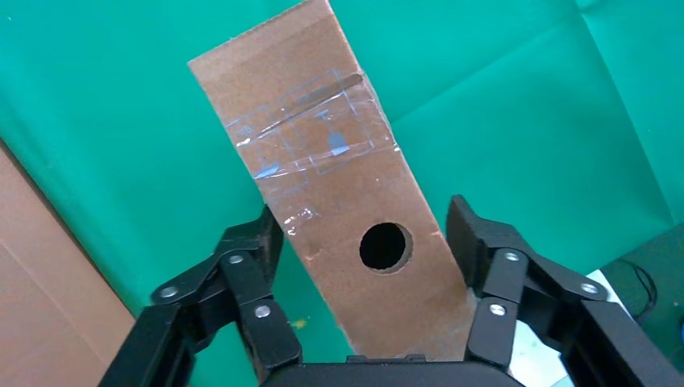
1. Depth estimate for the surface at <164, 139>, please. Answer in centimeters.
It's about 32.5 centimeters away.
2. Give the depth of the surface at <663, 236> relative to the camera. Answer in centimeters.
It's roughly 41.7 centimeters from the lens.
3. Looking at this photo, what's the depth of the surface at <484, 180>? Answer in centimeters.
37.1 centimeters from the camera.
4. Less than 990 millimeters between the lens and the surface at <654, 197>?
Yep.
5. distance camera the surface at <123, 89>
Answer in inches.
It's about 12.3 inches away.
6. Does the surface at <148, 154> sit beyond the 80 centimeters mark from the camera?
Nope.
